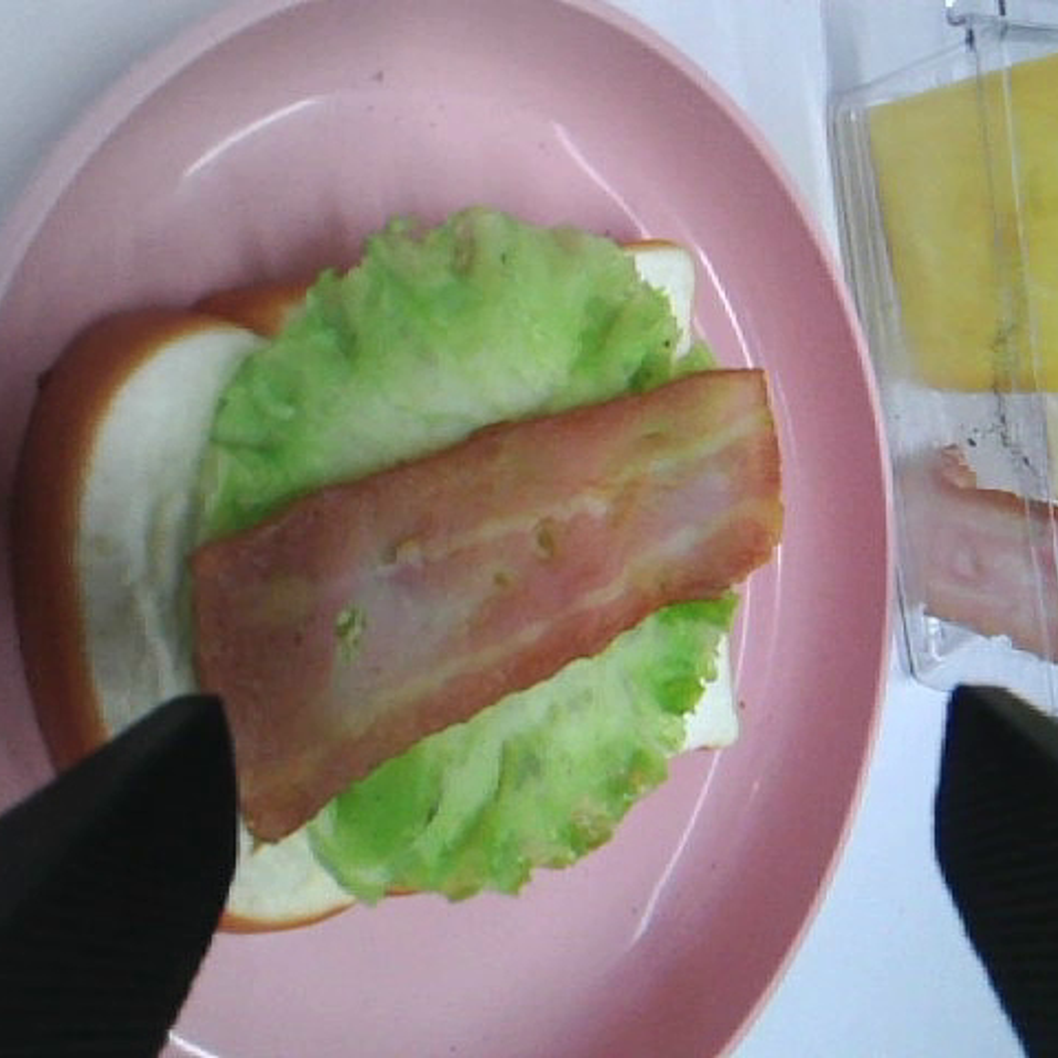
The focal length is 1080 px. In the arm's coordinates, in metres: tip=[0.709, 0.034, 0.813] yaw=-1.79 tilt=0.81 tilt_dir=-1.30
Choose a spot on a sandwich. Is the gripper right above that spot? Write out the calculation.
Sandwich: at (492, 347)
Spot straight below the gripper: (349, 694)
Offset right in the picture ≈ 0.031 m
Offset up in the picture ≈ 0.053 m
Picture right, in the arm's axes = (cos(yaw), sin(yaw)) = (cos(-1.79), sin(-1.79)) = (-0.217, -0.976)
Picture up, in the arm's axes = (-sin(yaw), cos(yaw)) = (0.976, -0.217)
Move = offset right · picture right + offset up · picture up = 0.031 · (-0.217, -0.976) + 0.053 · (0.976, -0.217) = (0.045, -0.042) m
Target = tip + move = (0.709, 0.034) + (0.045, -0.042) = (0.754, -0.008) m
Length of the move = √(0.045² + (-0.042)²) = 0.062 m
Lined up (within 0.02 m)? 0.062 ≥ 0.02, so no
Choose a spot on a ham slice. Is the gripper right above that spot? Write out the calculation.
Ham slice: at (415, 594)
Spot straight below the gripper: (349, 694)
Offset right in the picture ≈ 0.010 m
Offset up in the picture ≈ 0.014 m
Picture right, in the arm's axes = (cos(yaw), sin(yaw)) = (cos(-1.79), sin(-1.79)) = (-0.217, -0.976)
Picture up, in the arm's axes = (-sin(yaw), cos(yaw)) = (0.976, -0.217)
Move = offset right · picture right + offset up · picture up = 0.010 · (-0.217, -0.976) + 0.014 · (0.976, -0.217) = (0.011, -0.013) m
Target = tip + move = (0.709, 0.034) + (0.011, -0.013) = (0.720, 0.021) m
Length of the move = √(0.011² + (-0.013)²) = 0.017 m
Lined up (within 0.02 m)? 0.017 < 0.02, so yes
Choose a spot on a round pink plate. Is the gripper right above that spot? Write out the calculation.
Round pink plate: at (243, 159)
Spot straight below the gripper: (349, 694)
Offset right in the picture ≈ -0.004 m
Offset up in the picture ≈ 0.080 m
Picture right, in the arm's axes = (cos(yaw), sin(yaw)) = (cos(-1.79), sin(-1.79)) = (-0.217, -0.976)
Picture up, in the arm's axes = (-sin(yaw), cos(yaw)) = (0.976, -0.217)
Move = offset right · picture right + offset up · picture up = -0.004 · (-0.217, -0.976) + 0.080 · (0.976, -0.217) = (0.079, -0.013) m
Target = tip + move = (0.709, 0.034) + (0.079, -0.013) = (0.788, 0.021) m
Length of the move = √(0.079² + (-0.013)²) = 0.080 m
Lined up (within 0.02 m)? 0.080 ≥ 0.02, so no
